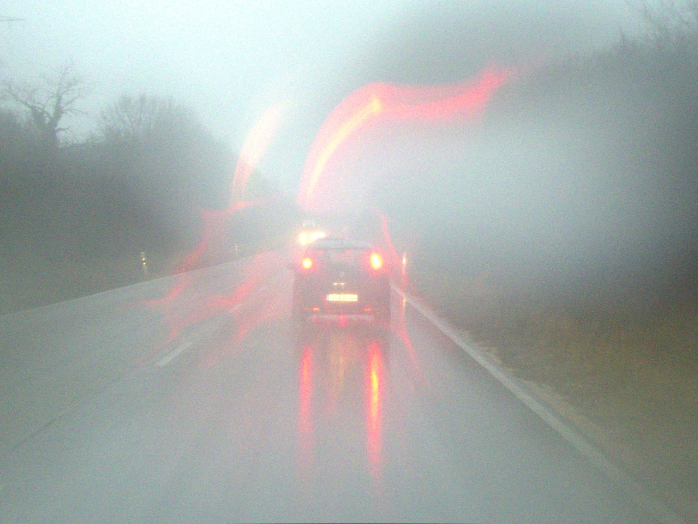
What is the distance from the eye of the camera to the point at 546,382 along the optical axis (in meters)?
16.3

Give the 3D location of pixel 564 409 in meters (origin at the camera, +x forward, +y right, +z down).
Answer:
(14.03, 2.02, 1.38)

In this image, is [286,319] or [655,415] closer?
[655,415]

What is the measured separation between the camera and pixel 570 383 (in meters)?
15.6

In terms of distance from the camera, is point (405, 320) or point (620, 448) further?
point (405, 320)

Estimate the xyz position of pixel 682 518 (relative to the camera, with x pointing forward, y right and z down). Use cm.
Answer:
(839, 187, 143)

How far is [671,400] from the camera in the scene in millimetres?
13769

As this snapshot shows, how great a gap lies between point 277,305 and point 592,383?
31.7ft

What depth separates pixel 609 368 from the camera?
16.2 meters

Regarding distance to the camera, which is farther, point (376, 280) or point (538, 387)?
point (376, 280)

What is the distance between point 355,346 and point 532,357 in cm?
586

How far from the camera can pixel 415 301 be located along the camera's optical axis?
24348 millimetres

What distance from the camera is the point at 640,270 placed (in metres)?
32.2

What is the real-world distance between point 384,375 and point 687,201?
1037 centimetres

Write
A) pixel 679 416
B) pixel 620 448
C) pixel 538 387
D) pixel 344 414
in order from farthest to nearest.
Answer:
pixel 344 414, pixel 538 387, pixel 679 416, pixel 620 448

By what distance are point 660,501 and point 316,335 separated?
15706mm

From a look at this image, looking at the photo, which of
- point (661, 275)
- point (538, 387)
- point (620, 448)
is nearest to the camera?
point (620, 448)

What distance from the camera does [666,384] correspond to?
1514 centimetres

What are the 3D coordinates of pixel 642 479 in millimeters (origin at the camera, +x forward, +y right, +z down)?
(9746, 1910, 1408)

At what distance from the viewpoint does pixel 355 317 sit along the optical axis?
24248mm

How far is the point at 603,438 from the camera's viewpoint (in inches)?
470

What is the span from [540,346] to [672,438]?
7.82 m

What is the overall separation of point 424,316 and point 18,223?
2148cm
